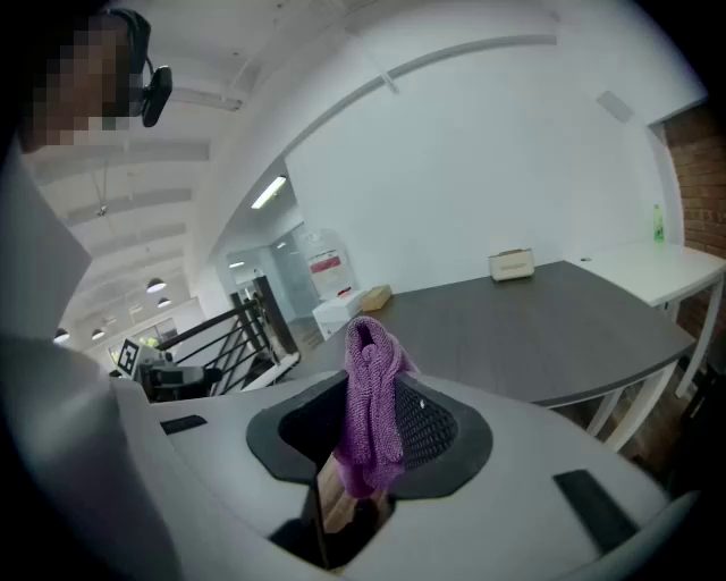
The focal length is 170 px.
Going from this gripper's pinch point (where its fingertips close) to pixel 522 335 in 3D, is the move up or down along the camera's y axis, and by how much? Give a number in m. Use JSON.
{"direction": "down", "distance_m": 0.074}

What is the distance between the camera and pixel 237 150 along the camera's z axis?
4.384 ft

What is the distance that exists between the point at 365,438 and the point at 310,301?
424.2 centimetres

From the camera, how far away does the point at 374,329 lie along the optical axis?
0.357 ft

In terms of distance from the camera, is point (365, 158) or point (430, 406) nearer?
point (430, 406)

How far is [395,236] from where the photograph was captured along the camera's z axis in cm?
102.2

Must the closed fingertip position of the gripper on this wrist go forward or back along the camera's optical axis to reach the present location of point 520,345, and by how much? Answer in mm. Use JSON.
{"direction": "forward", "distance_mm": 221}

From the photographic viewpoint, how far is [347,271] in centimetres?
112.4

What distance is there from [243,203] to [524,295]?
2.637m

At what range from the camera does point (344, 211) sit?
1.120 m

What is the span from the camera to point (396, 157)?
860mm

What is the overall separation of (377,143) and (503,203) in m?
0.808

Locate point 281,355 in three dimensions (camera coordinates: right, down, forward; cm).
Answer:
(-124.4, 97.4, 218.0)

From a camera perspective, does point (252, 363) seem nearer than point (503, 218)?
No

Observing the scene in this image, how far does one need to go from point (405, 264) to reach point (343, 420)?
101.4cm

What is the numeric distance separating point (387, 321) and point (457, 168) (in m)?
0.880

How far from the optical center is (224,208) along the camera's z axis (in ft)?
5.734

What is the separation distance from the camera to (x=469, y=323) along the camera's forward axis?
1.681 ft

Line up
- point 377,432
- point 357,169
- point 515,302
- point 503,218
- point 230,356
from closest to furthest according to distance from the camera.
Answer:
point 377,432, point 515,302, point 503,218, point 357,169, point 230,356

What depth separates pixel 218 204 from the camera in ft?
5.908

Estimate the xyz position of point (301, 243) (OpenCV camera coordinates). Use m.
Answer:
(-0.437, -0.281, 1.033)

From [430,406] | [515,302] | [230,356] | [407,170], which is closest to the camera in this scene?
[430,406]

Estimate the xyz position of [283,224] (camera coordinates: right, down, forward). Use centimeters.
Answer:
(-198.9, -145.2, 356.1)

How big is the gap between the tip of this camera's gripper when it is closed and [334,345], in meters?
0.642

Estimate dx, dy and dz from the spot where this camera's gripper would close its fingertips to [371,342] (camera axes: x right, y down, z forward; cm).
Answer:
(0.8, -1.7, 0.3)

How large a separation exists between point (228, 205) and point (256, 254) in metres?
2.820

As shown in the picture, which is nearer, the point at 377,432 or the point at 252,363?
the point at 377,432
